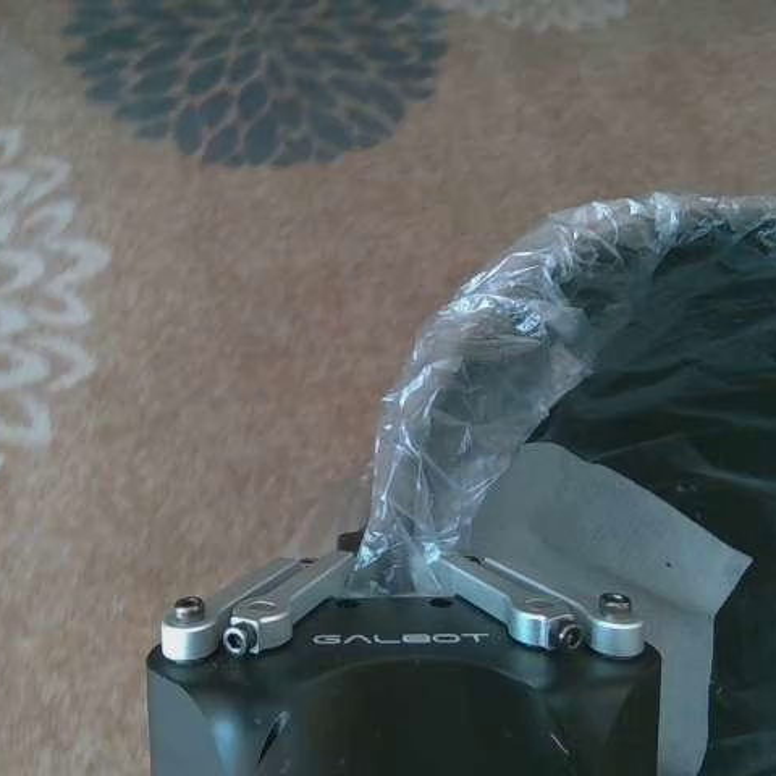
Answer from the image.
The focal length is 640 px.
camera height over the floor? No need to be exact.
437 millimeters
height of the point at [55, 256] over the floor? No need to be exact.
0 millimeters
